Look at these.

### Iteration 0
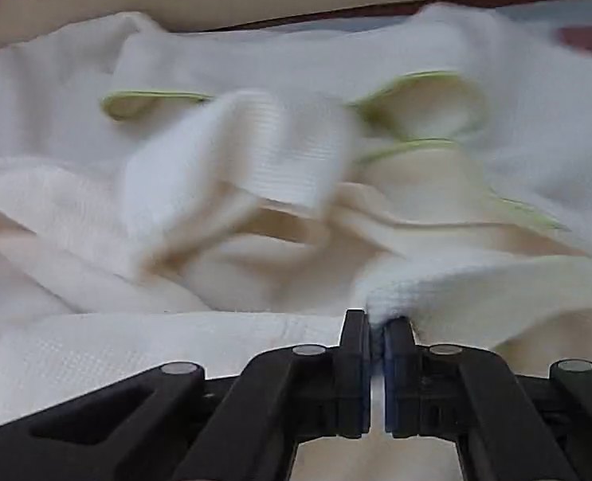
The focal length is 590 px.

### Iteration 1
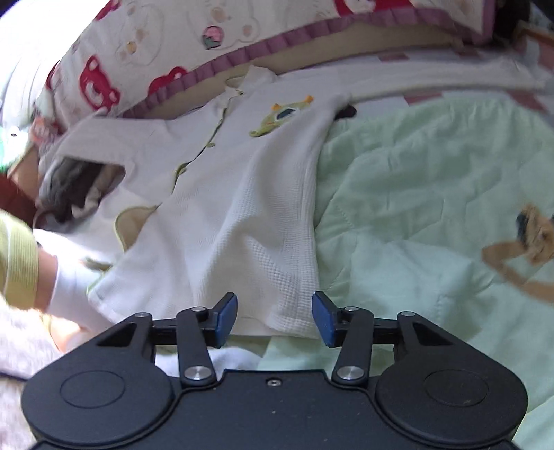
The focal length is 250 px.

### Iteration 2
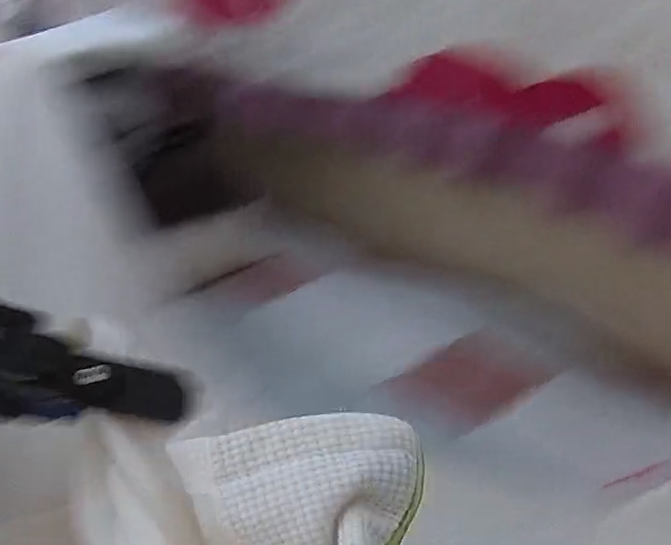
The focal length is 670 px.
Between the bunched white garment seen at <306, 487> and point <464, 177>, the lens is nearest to the bunched white garment seen at <306, 487>.
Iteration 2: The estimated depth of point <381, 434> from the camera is 15.6 centimeters.
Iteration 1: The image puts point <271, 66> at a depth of 59.1 centimeters.
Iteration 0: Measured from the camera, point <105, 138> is 39.9 centimeters away.
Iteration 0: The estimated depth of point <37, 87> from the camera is 44.8 centimeters.
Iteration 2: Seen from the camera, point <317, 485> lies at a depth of 14.6 centimeters.
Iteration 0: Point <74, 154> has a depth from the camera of 39.7 centimeters.
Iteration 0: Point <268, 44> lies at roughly 37.4 centimeters from the camera.
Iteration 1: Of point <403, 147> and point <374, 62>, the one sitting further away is point <374, 62>.
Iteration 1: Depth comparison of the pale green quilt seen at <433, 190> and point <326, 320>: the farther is the pale green quilt seen at <433, 190>.
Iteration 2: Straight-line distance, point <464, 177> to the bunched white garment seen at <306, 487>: 33.5 centimeters.
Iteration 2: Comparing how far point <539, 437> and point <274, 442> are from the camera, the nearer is point <274, 442>.
